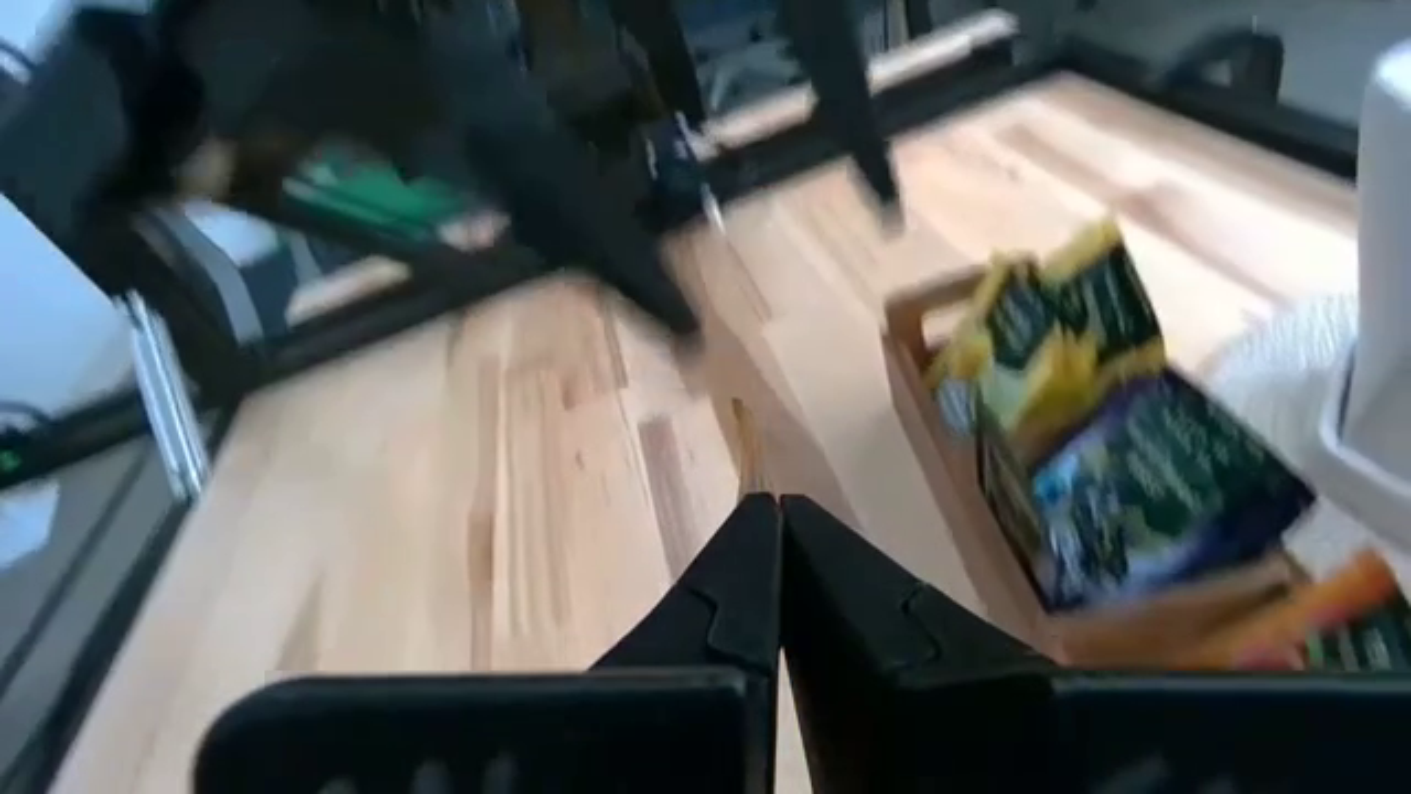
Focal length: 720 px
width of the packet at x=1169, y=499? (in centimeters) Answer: 8.0 cm
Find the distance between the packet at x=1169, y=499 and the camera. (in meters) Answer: 0.214 m
